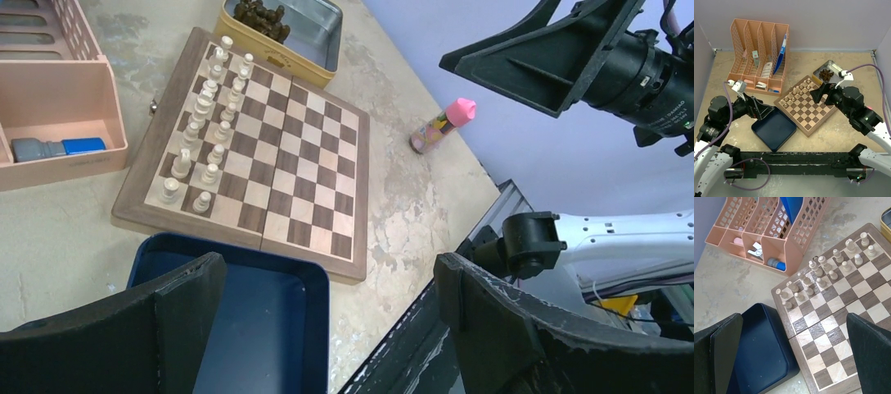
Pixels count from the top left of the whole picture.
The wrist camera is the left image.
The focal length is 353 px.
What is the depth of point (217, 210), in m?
0.375
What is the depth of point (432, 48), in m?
0.798
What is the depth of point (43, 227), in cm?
30.6
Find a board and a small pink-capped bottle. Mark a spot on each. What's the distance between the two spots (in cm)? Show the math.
Board: at (279, 156), depth ≈ 45.0 cm
Small pink-capped bottle: at (440, 124), depth ≈ 61.3 cm
Gap in the image plane ≈ 25.9 cm
Depth gap = 61.3 − 45.0 = 16.3 cm
Straight-line distance = √(gap in the image plane² + depth gap²) = √(25.9² + 16.3²) = 30.6 cm
